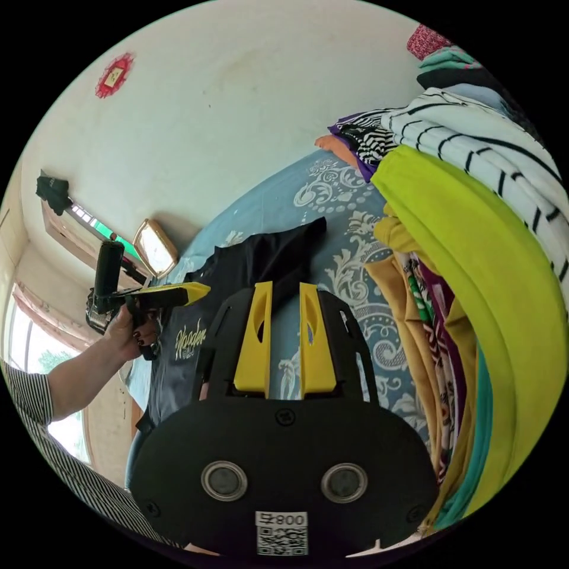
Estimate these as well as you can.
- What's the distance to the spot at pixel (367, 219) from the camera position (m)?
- It's about 0.271 meters away.
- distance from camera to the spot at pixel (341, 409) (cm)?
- Close to 4.5 centimeters.
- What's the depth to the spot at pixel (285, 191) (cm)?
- Close to 50.9 centimeters.
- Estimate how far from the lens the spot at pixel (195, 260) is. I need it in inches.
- 28.5 inches.
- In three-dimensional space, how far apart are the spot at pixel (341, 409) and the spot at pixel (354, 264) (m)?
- About 0.234 meters.
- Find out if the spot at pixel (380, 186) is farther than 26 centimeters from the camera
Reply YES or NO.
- NO
